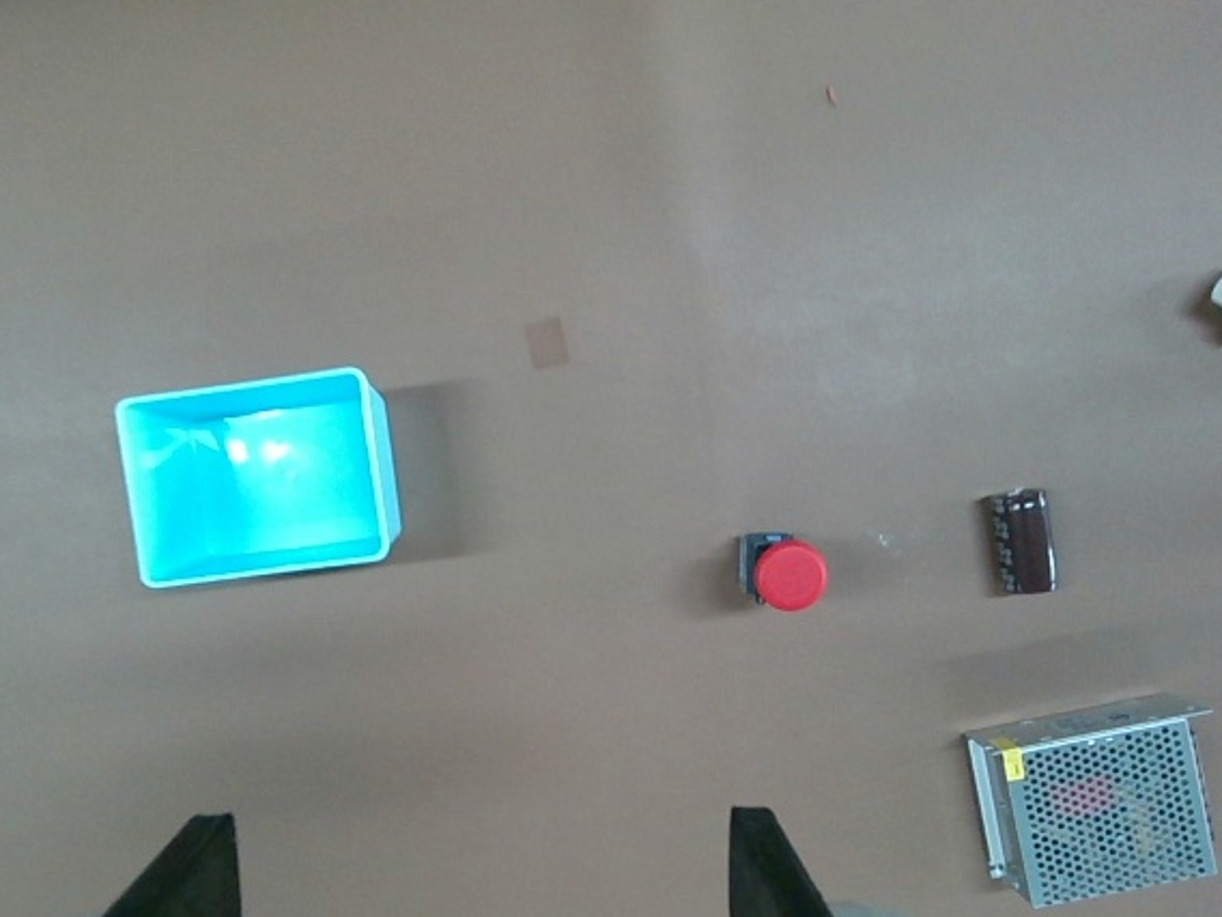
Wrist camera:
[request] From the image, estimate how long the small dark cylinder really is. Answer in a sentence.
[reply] The longest side of the small dark cylinder is approximately 0.063 meters.
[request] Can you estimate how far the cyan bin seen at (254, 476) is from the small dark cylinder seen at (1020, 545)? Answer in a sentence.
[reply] The distance separating the small dark cylinder and the cyan bin is roughly 0.478 meters.
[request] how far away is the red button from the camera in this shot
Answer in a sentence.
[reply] Looking through the camera, the red button is about 0.453 meters away.
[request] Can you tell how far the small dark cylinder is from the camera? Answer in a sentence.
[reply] Along the camera's viewing axis, the small dark cylinder is 0.500 meters out.
